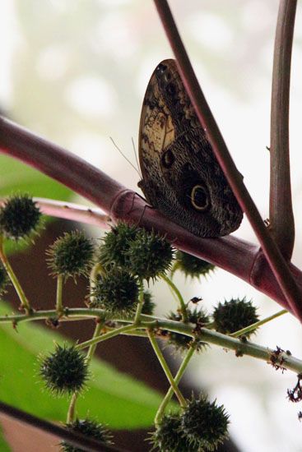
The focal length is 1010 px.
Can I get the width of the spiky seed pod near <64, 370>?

Approx. 24 mm.

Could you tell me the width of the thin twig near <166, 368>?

Approx. 3 mm.

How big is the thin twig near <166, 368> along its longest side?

Approx. 43 mm.

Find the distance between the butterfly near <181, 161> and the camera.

Approx. 494 mm.

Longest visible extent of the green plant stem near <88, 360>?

Approx. 53 mm.

